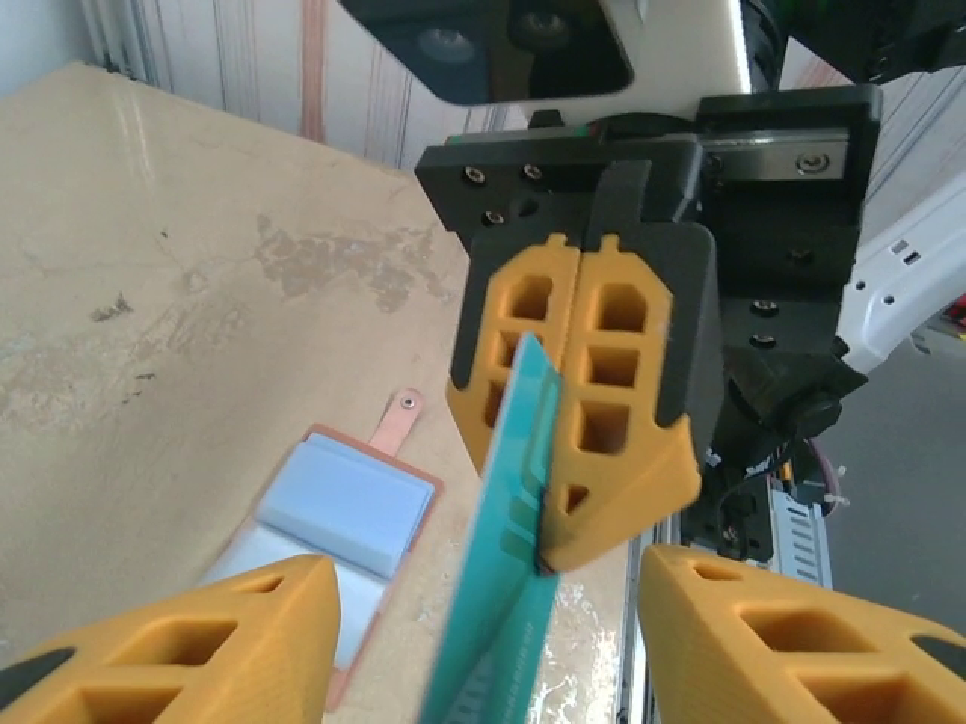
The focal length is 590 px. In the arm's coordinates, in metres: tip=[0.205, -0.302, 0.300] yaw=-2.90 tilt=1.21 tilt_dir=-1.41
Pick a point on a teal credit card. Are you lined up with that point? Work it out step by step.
Teal credit card: pixel (507, 602)
Going straight down, the gripper lands at: (481, 572)
Gap right in the image ≈ 0.007 m
Gap up in the image ≈ 0.000 m
Image right, in the arm's axes = (cos(yaw), sin(yaw)) = (cos(-2.90), sin(-2.90)) = (-0.971, -0.239)
Image up, in the arm's axes = (-sin(yaw), cos(yaw)) = (0.239, -0.971)
Move = gap right × image right + gap up × image up = 0.007 × (-0.971, -0.239) + 0.000 × (0.239, -0.971) = (-0.007, -0.002) m
Goal = tip + move = (0.205, -0.302) + (-0.007, -0.002) = (0.198, -0.304) m
Distance to move = √((-0.007)² + (-0.002)²) = 0.007 m
Lined up (within 0.02 m)? 0.007 < 0.02, so yes
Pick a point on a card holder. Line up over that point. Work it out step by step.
Card holder: pixel (338, 513)
Going straight down, the gripper lands at: (481, 572)
Gap right in the image ≈ -0.038 m
Gap up in the image ≈ 0.146 m
Image right, in the arm's axes = (cos(yaw), sin(yaw)) = (cos(-2.90), sin(-2.90)) = (-0.971, -0.239)
Image up, in the arm's axes = (-sin(yaw), cos(yaw)) = (0.239, -0.971)
Move = gap right × image right + gap up × image up = -0.038 × (-0.971, -0.239) + 0.146 × (0.239, -0.971) = (0.072, -0.133) m
Goal = tip + move = (0.205, -0.302) + (0.072, -0.133) = (0.277, -0.435) m
Distance to move = √(0.072² + (-0.133)²) = 0.151 m
Lined up before the move (within 0.02 m)? 0.151 ≥ 0.02, so no
